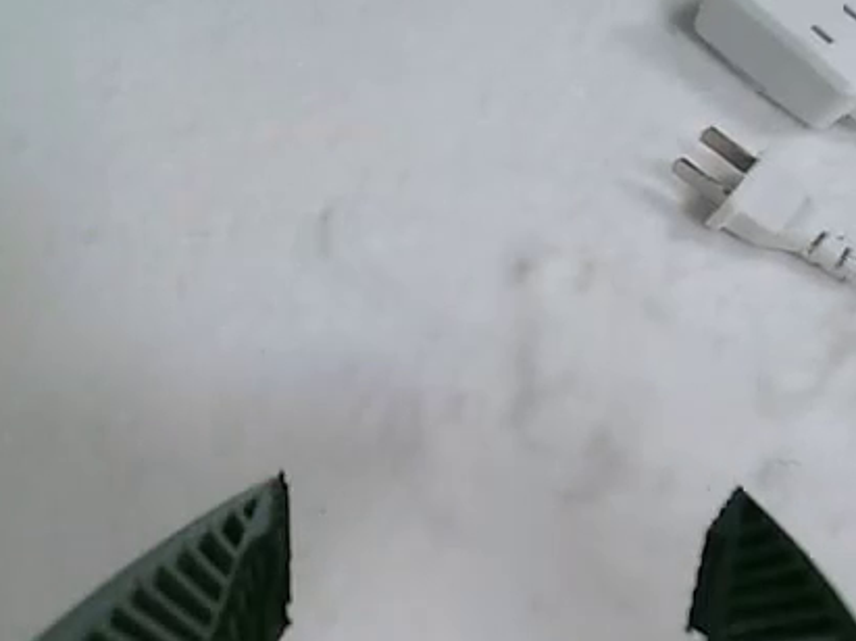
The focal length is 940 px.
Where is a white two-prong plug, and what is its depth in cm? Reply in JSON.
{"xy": [763, 200], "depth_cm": 22.9}
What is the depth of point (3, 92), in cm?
26.0
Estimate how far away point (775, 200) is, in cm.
22.9
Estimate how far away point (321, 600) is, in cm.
19.5
